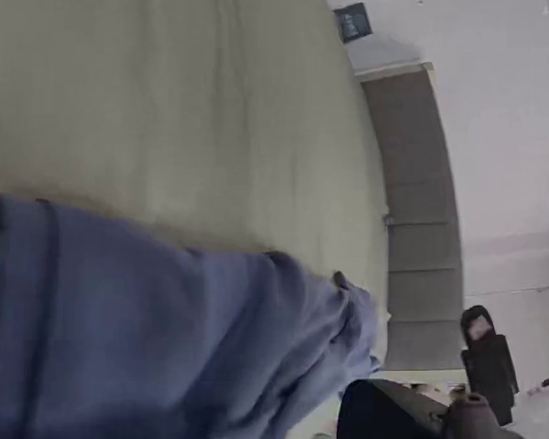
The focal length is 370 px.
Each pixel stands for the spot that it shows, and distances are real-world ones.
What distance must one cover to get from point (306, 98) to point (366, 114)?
0.890m

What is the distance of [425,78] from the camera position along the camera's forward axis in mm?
1372

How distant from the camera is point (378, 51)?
1.390 metres

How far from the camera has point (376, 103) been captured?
1404 mm

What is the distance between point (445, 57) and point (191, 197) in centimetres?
161.0

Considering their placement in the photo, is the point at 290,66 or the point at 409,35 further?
the point at 409,35

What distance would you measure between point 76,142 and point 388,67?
5.134 ft

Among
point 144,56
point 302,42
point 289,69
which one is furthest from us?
point 302,42

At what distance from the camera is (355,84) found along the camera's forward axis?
1222 mm

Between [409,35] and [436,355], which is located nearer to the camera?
[436,355]

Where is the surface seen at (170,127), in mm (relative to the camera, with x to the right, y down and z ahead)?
(-53, -49, 182)

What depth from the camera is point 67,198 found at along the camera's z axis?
0.387 feet

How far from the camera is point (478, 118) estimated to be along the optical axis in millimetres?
1847

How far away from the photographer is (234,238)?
24.3 cm

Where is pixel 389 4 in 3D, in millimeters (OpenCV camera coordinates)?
(457, -747, 1152)

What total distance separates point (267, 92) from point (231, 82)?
0.269ft

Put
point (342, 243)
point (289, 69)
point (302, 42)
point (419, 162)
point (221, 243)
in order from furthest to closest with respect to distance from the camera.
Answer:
point (419, 162), point (342, 243), point (302, 42), point (289, 69), point (221, 243)

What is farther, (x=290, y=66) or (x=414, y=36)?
(x=414, y=36)

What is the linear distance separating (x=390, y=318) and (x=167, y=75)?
3.815ft

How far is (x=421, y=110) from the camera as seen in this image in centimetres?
133.8

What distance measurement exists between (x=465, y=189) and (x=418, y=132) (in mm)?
955

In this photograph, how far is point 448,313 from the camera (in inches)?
44.10

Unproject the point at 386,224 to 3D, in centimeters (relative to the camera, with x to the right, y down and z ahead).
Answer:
(38.5, 1.7, 122.9)
